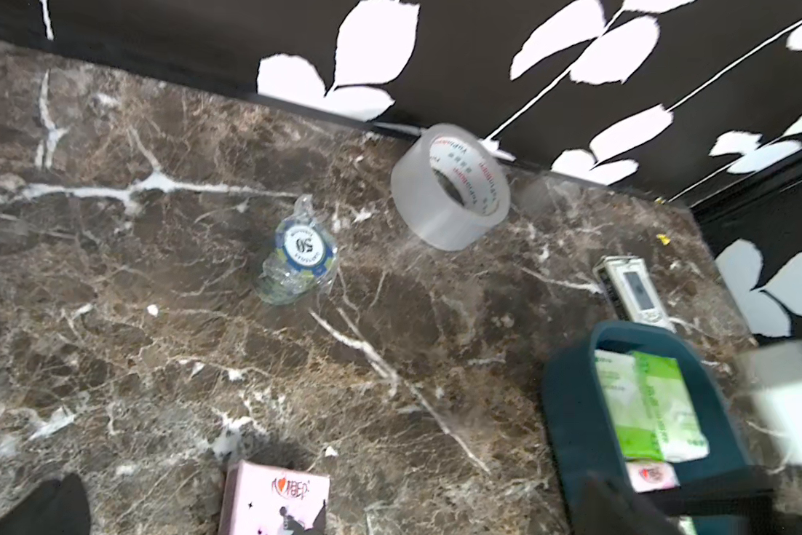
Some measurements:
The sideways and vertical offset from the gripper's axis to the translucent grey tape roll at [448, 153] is 10.2 cm to the right and 6.6 cm down.
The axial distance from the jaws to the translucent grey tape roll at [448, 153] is 38.2 cm.
